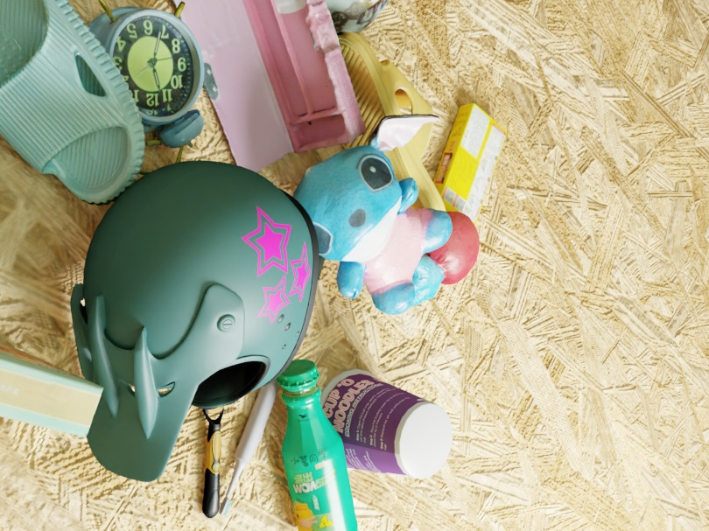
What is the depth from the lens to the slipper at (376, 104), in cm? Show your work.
Edge pixels: (341, 34), (444, 210)
True span parallel to the image plane ≈ 23.1 cm
Span in pixels = √((444 − 341)² + (210 − 34)²) = 204 px
Focal length ≈ 800 px
Distance from the camera = focal length × true span ÷ span in pixels = 800 × 23.1 ÷ 204 = 90.6 cm
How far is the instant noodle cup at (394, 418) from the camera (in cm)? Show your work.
Edge pixels: (320, 397), (448, 457)
True span parallel to the image plane ≈ 16.0 cm
Span in pixels = √((448 − 320)² + (457 − 397)²) = 141 px
Distance from the camera = focal length × true span ÷ span in pixels = 800 × 16.0 ÷ 141 = 90.8 cm
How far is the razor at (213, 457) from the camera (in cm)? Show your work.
Edge pixels: (207, 410), (207, 517)
True span parallel to the image plane ≈ 11.2 cm
Span in pixels = 517 − 410 = 107 px
Distance from the camera = focal length × true span ÷ span in pixels = 800 × 11.2 ÷ 107 = 83.7 cm
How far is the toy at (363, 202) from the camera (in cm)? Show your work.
Edge pixels: (387, 116), (388, 314)
True span parallel to the image plane ≈ 21.0 cm
Span in pixels = √((388 − 387)² + (314 − 116)²) = 198 px
Distance from the camera = focal length × true span ÷ span in pixels = 800 × 21.0 ÷ 198 = 84.8 cm
